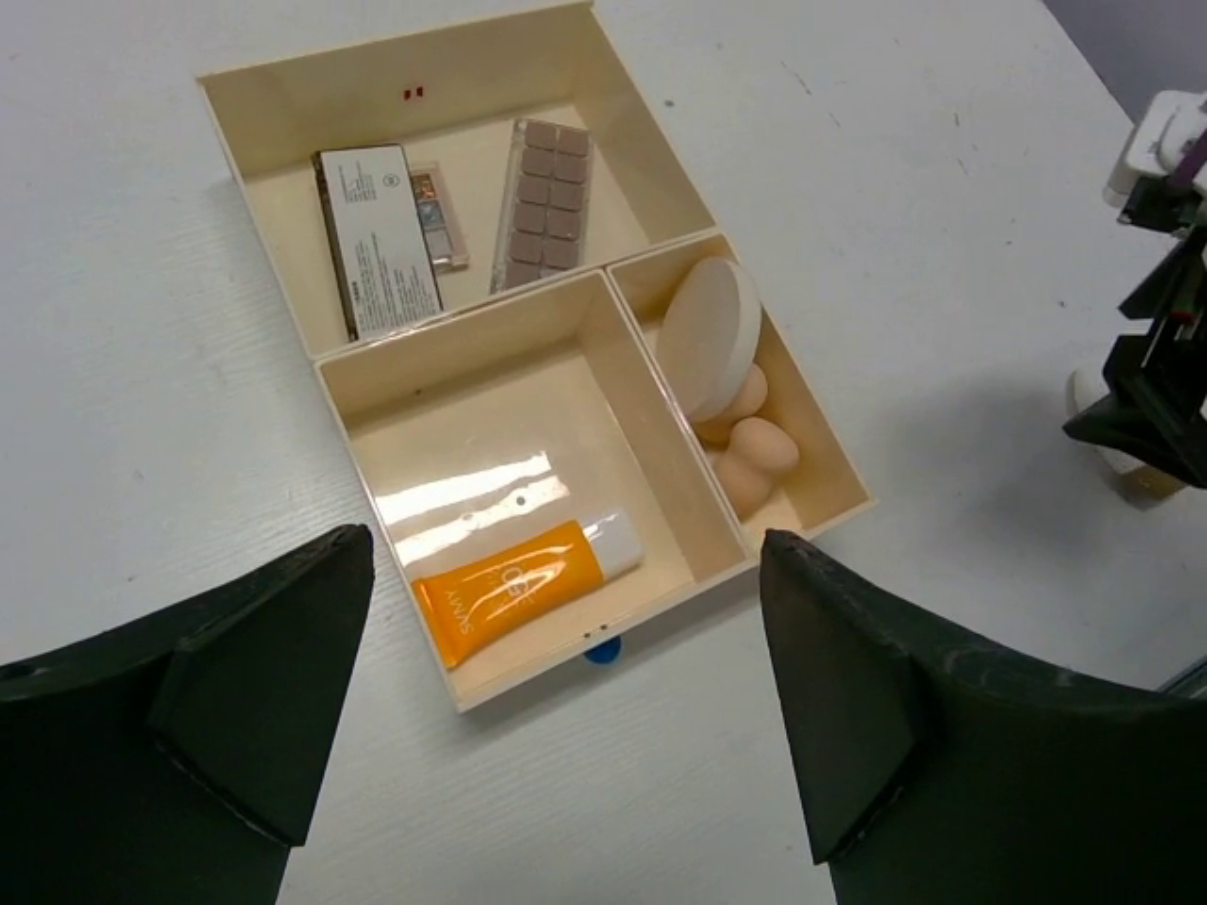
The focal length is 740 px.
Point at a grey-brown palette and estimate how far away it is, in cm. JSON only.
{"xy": [542, 234], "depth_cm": 44.2}
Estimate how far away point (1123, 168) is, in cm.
28.7
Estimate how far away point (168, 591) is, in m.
0.354
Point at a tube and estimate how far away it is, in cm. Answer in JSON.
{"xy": [479, 602], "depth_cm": 36.8}
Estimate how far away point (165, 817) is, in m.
0.078
